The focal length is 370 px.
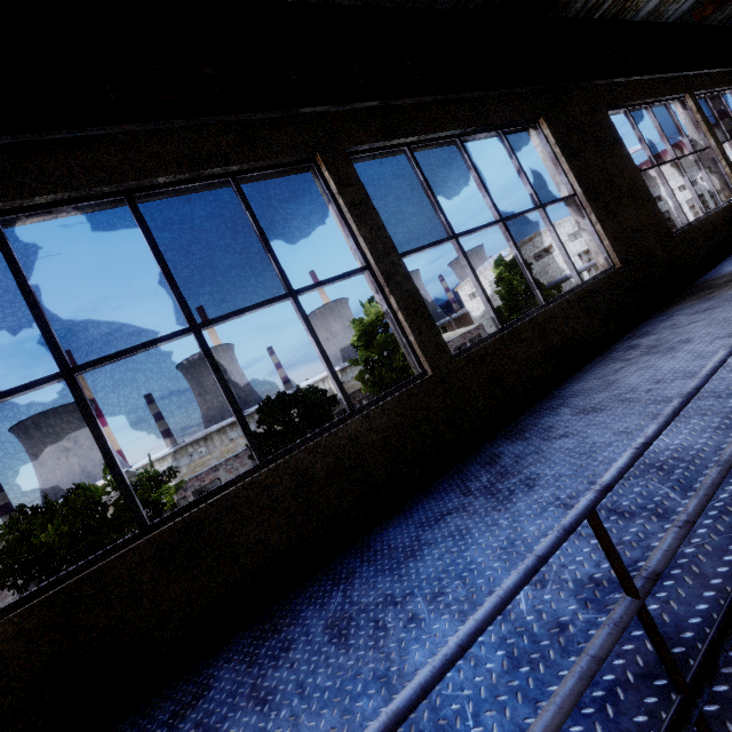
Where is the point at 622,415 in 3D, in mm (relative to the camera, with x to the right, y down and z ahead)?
(2046, 396, 2916)

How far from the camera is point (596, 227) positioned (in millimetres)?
5742

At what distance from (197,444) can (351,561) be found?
44.1 meters

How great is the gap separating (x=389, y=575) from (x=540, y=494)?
112cm

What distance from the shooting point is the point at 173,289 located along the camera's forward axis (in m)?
3.07

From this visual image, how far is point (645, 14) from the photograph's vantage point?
8047 millimetres

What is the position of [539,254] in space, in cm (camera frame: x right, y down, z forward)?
(3255, -2095, 6875)

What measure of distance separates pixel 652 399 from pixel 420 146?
3883mm

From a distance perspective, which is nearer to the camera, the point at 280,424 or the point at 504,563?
the point at 504,563

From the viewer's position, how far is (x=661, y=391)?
9.79 feet

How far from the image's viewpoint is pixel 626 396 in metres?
3.25

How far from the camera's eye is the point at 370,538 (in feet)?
10.0

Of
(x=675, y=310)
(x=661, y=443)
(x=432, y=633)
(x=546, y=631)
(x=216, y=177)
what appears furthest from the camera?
(x=675, y=310)

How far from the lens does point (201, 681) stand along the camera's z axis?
2.28 meters

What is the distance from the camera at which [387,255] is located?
394cm

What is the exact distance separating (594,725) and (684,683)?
13.3 inches

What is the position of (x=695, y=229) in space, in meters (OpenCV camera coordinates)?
(6.28, -2.60, 6.96)

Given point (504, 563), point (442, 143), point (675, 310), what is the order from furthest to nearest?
1. point (675, 310)
2. point (442, 143)
3. point (504, 563)

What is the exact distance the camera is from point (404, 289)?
393 cm

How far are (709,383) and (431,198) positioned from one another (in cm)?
333

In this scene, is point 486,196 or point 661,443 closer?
point 661,443

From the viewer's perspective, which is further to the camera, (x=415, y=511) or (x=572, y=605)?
(x=415, y=511)

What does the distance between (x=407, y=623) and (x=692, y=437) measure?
1981 millimetres
